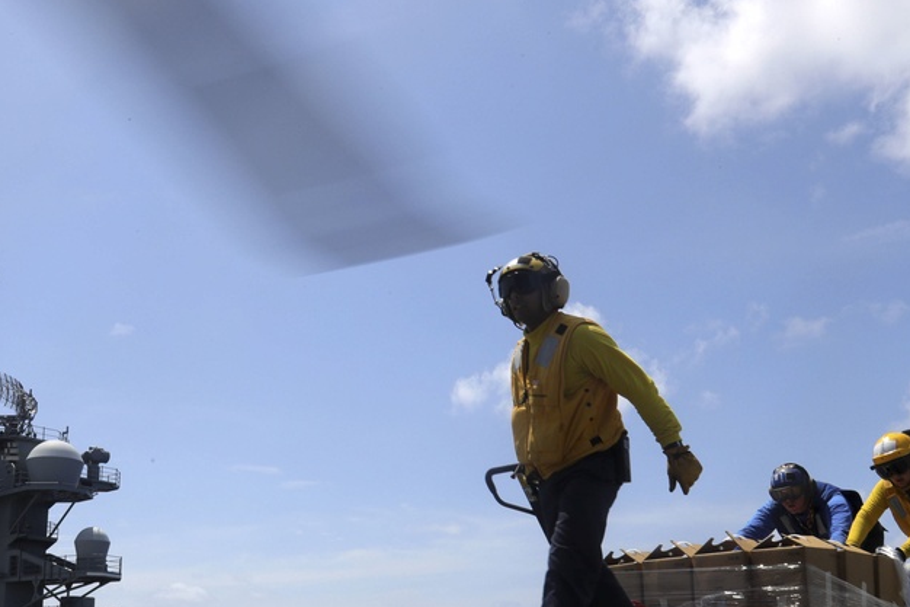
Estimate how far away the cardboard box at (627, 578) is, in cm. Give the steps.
Edge pixels: (632, 551), (632, 599)
Actual span ≈ 28.4 cm
Span in the image = 599 - 551 = 48 px
Focal length ≈ 1130 px
Depth = focal length * actual span / span in the image = 1130 * 28.4 / 48 = 668.6 cm
